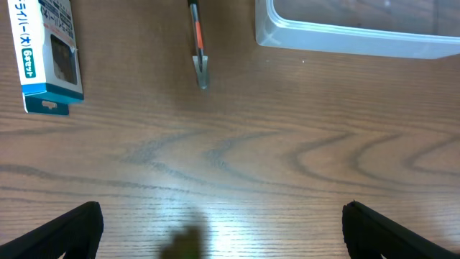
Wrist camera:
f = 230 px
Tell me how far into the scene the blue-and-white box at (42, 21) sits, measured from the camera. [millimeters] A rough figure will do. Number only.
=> 219
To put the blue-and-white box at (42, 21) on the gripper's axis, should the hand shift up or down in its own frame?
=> up
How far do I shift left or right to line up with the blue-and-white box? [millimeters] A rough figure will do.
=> left: 180
